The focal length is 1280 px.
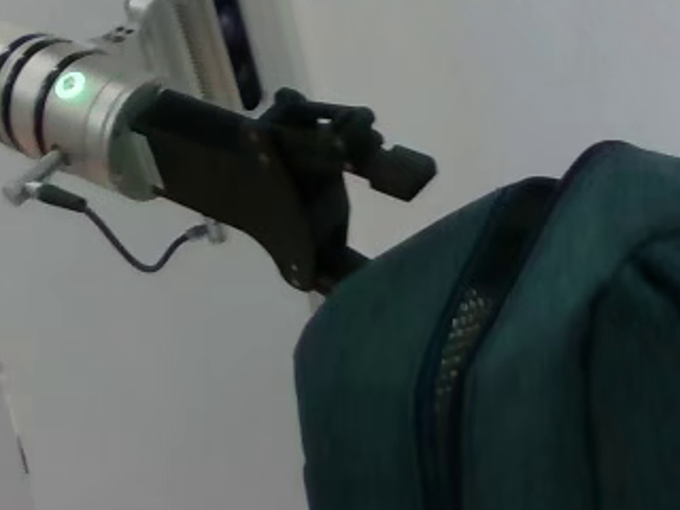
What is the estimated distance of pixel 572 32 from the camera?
908 mm

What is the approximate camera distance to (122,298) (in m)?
1.441

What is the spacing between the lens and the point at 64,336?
4.731 ft

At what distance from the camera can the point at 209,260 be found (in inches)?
56.77

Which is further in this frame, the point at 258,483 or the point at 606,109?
the point at 258,483

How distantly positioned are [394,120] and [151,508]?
571 mm

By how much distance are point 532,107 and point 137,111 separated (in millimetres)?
442

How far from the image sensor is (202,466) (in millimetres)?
1473

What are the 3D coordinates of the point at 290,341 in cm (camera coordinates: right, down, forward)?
(-5.7, 9.8, 145.9)

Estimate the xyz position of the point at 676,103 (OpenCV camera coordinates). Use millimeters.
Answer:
(212, -96, 830)

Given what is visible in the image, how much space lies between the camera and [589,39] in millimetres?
893

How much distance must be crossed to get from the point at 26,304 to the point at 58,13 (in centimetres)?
32.3

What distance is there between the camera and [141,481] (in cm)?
147.1

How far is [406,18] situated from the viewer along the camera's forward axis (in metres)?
1.125

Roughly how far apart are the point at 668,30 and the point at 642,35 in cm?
2.4

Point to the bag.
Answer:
(613, 506)
